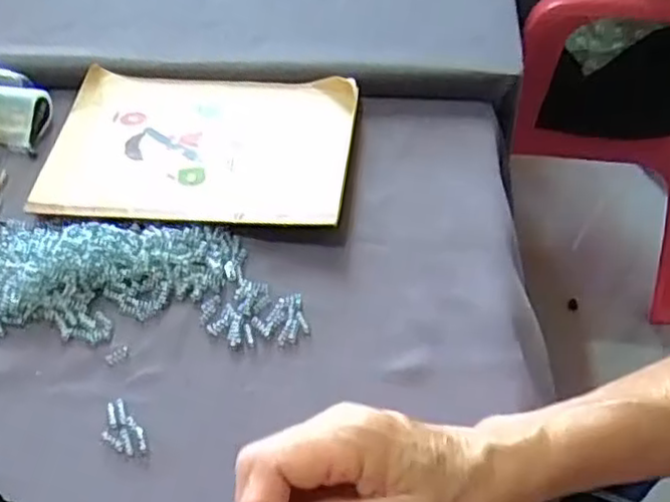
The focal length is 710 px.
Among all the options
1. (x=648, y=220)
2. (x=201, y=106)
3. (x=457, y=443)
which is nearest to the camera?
(x=457, y=443)

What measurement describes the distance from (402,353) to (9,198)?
11.45 inches

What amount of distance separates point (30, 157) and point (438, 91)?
30.9cm

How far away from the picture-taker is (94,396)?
1.239 feet

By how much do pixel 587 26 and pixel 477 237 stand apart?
1.192 feet

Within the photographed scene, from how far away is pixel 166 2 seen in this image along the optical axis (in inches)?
24.41

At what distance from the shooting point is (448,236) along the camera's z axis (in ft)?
1.481

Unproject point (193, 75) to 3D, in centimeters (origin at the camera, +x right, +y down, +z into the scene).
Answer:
(-11.0, -13.6, 54.9)

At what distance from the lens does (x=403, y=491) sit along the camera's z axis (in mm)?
283

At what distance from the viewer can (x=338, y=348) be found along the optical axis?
0.396 meters

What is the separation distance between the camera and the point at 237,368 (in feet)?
1.282

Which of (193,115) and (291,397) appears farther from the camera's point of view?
(193,115)

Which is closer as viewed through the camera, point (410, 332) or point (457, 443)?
point (457, 443)

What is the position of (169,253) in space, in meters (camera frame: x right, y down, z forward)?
(-0.102, 0.002, 0.433)

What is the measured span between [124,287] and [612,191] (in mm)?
1168

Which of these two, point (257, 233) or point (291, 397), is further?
point (257, 233)

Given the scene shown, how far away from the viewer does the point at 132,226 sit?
1.465 ft

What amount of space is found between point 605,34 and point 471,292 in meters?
0.422

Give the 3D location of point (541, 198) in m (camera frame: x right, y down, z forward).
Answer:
(0.398, -0.102, 1.400)

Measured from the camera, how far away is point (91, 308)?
41.7 centimetres

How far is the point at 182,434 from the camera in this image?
364mm

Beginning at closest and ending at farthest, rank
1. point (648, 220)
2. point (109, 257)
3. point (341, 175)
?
point (109, 257) < point (341, 175) < point (648, 220)

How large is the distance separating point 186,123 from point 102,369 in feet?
0.667
